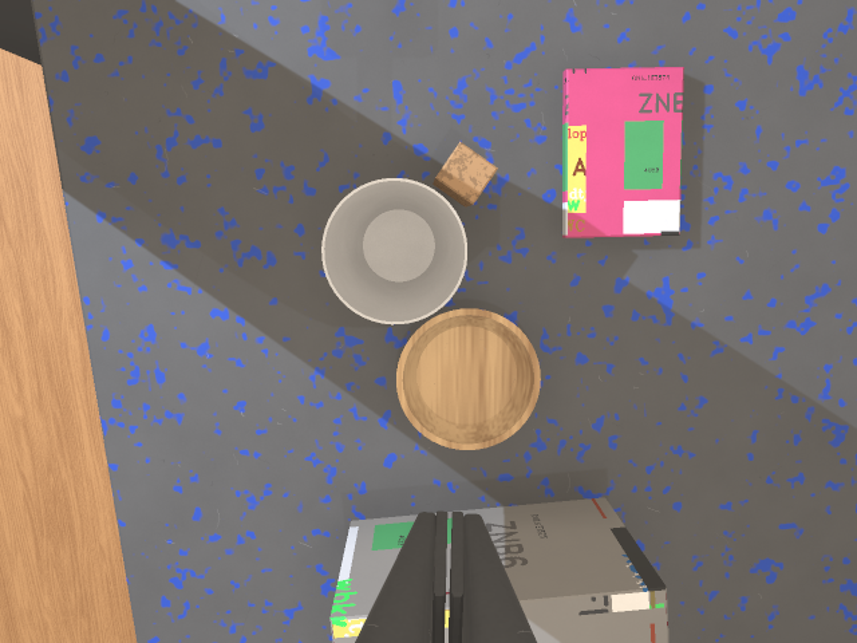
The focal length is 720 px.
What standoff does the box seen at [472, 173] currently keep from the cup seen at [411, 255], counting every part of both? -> 0.7 cm.
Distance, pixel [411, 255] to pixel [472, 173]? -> 6.5 cm.
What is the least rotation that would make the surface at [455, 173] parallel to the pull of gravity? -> 90 degrees.
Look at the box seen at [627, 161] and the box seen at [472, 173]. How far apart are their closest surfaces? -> 3.7 cm.
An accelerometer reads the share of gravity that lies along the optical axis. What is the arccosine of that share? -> 8 degrees.
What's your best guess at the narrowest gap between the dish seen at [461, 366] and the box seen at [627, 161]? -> 4.8 cm.
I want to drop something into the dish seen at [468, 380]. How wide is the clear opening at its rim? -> 6.4 cm.
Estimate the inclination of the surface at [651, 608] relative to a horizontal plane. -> 0 degrees.
